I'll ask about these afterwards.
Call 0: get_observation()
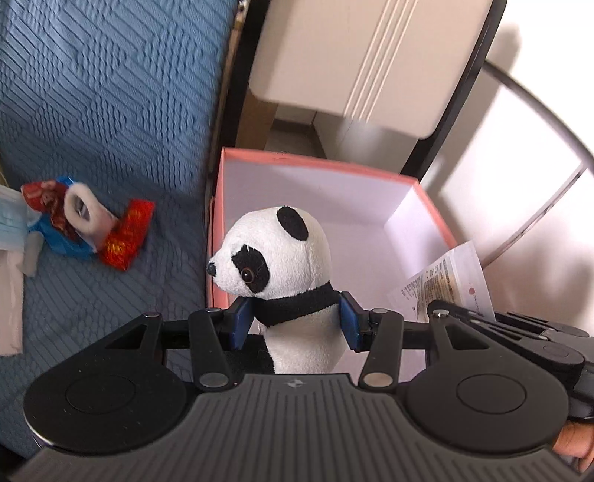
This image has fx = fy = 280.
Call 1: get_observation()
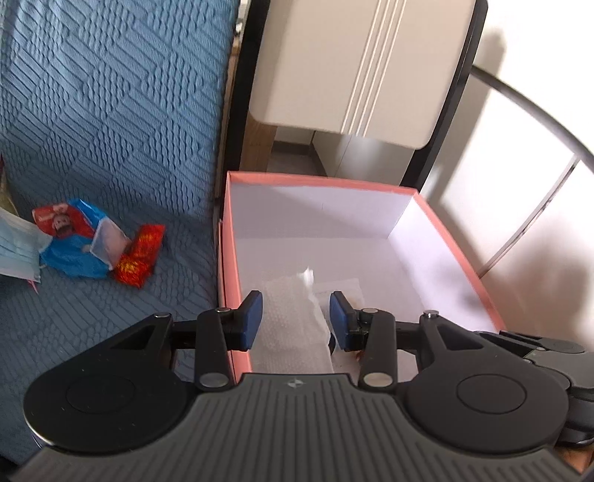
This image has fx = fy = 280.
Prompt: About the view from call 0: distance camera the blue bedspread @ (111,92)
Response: 249 mm

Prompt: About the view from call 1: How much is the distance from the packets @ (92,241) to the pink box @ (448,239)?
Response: 481 mm

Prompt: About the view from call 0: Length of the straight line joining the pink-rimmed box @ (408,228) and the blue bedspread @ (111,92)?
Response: 470 mm

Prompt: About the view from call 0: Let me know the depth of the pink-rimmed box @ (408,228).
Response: 427 mm

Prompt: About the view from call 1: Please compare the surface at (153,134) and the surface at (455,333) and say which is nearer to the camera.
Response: the surface at (455,333)

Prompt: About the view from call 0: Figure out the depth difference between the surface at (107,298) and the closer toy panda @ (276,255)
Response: 151 mm

